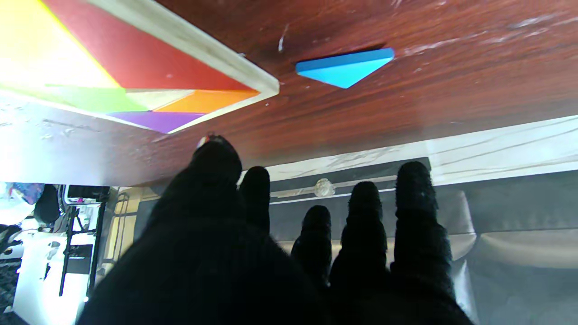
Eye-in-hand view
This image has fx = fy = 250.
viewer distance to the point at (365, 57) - 15.9 cm.
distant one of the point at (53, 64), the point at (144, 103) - The point at (144, 103).
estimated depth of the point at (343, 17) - 13.1 cm.
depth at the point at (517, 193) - 36.4 cm.
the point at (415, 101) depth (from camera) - 22.4 cm.
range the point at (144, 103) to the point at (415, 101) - 23.0 cm.
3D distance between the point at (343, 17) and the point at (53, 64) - 16.6 cm.
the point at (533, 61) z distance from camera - 16.9 cm.
